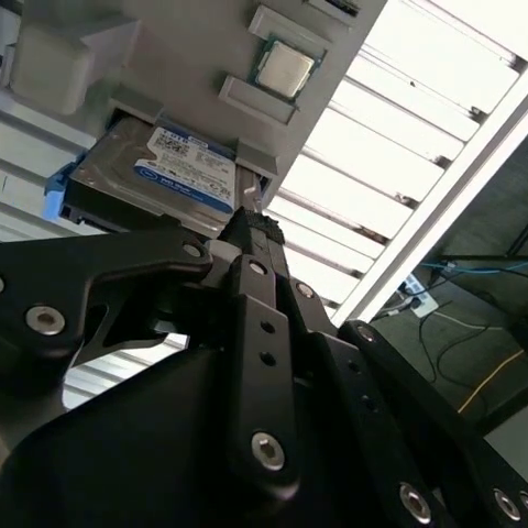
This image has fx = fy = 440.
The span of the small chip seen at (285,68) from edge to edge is 3.4 cm.
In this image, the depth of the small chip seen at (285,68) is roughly 29.7 cm.
